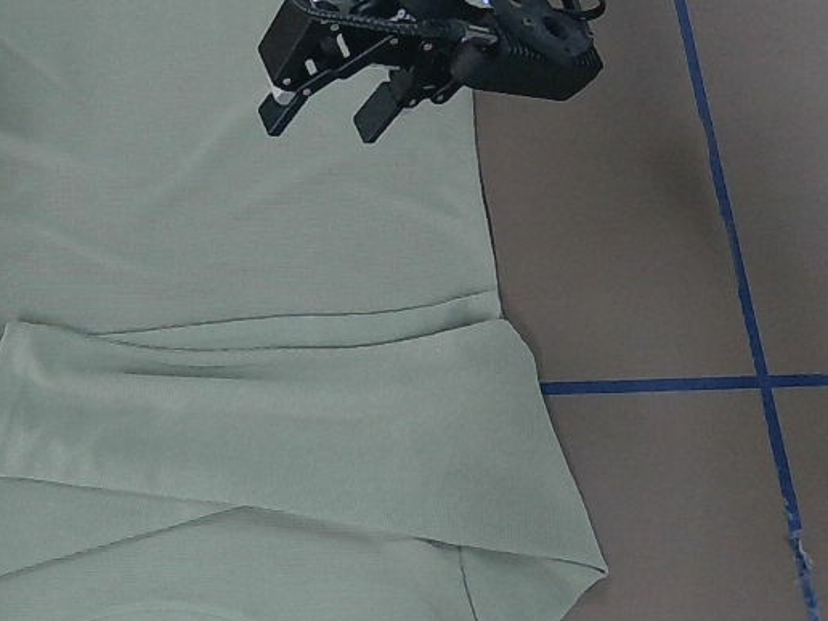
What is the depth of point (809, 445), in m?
0.841
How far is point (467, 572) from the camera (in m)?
0.770
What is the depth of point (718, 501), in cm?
81.5
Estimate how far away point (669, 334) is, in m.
0.872
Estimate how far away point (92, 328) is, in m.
0.849
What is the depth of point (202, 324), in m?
0.849
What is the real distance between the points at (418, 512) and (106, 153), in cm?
38.4
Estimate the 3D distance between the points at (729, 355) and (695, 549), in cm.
15.8
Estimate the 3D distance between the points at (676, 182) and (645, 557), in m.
0.314
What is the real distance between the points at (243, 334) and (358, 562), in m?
0.189
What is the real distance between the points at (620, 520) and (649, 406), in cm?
9.2
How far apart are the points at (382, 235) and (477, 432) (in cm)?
17.4
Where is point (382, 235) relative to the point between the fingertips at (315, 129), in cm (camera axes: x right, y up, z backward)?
5.3, -6.3, -19.7
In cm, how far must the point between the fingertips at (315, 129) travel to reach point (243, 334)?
21.6
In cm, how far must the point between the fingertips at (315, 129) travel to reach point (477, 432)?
27.5
